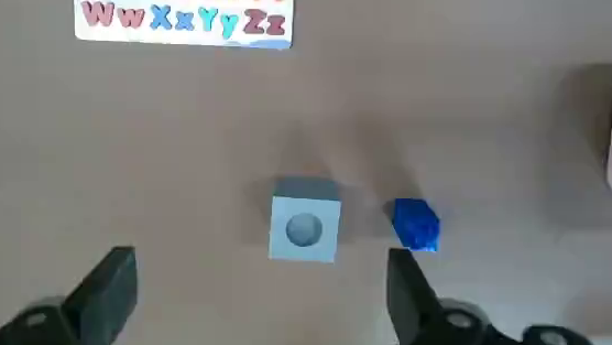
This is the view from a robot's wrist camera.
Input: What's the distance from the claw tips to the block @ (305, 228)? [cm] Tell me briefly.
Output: Right now, the block @ (305, 228) is 44.0 cm from the gripper tips.
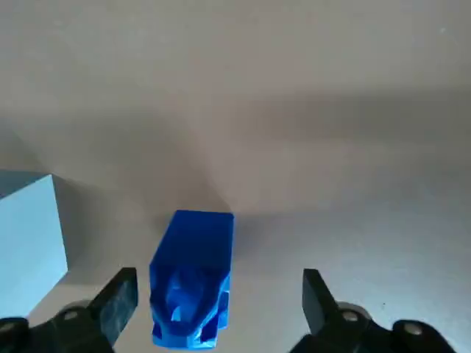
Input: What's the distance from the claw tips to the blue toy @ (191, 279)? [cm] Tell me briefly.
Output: Right now, the blue toy @ (191, 279) is 1.6 cm from the gripper tips.
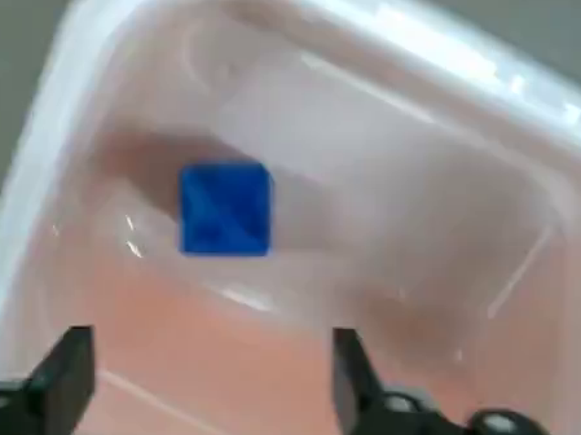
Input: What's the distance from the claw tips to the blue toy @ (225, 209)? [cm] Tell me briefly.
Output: Right now, the blue toy @ (225, 209) is 15.6 cm from the gripper tips.
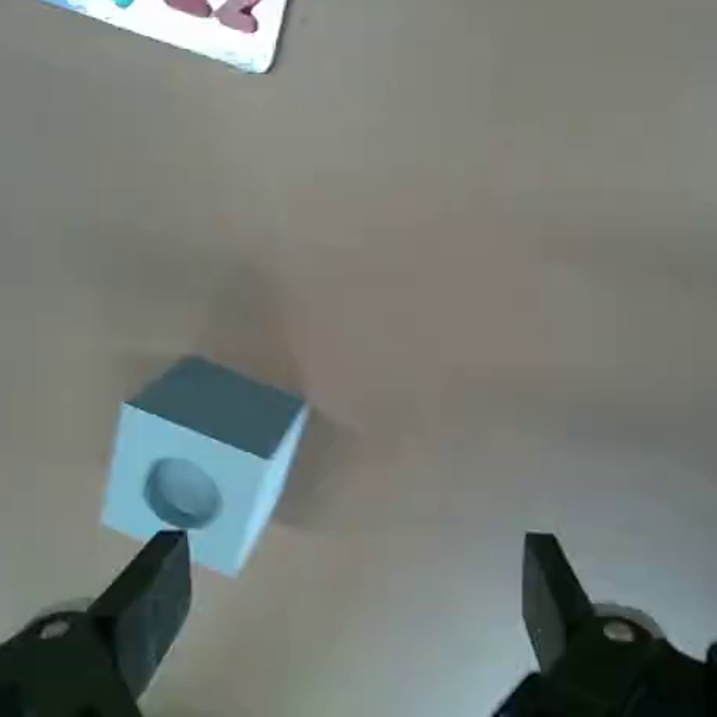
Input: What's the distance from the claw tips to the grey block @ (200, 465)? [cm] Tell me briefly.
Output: Right now, the grey block @ (200, 465) is 22.2 cm from the gripper tips.
